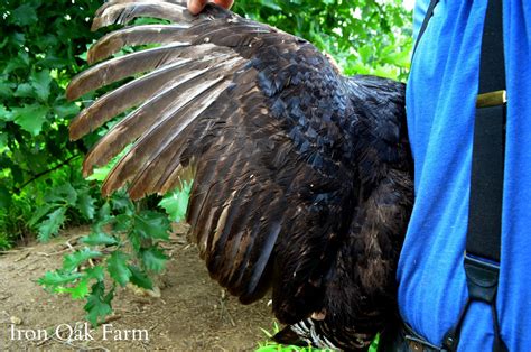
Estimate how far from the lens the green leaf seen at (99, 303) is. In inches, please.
It's about 69.3 in away.

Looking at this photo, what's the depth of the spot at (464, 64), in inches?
Close to 43.9 in.

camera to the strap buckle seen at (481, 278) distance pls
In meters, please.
I'd estimate 1.093 m.

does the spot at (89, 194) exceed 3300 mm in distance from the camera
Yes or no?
no

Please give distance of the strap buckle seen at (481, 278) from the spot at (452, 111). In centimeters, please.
22.2 cm or so.

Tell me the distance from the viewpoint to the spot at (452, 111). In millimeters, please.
1119 mm or so.

